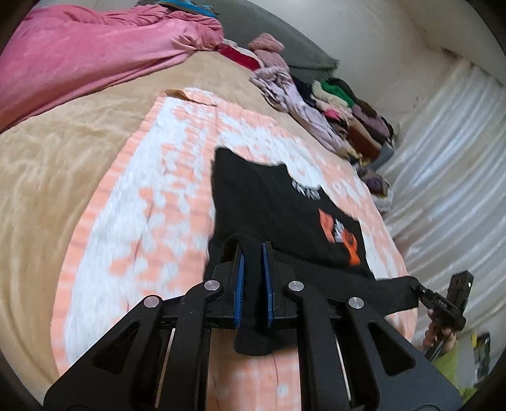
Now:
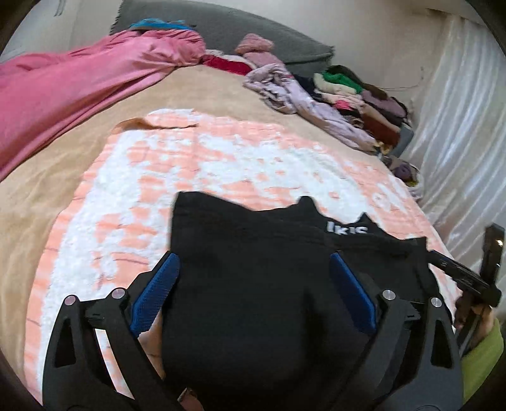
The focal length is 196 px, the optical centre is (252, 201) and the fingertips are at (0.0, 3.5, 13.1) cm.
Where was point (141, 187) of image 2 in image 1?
[186, 133]
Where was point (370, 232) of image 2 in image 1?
[321, 198]
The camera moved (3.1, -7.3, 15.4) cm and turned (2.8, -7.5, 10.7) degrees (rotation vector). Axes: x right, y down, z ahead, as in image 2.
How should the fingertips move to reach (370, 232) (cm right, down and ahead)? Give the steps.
Same point in image 1: (321, 198)
Lens distortion: too large to triangulate
Estimated depth: about 27.1 cm
Right of the camera: about 19.0 cm
Down from the camera: about 5.1 cm
From the fingertips = (right, down, depth) - fingertips = (19.0, 5.1, 27.1) - (0.0, 3.5, 13.1) = (19.0, 1.6, 14.0) cm
Between the fingers? no
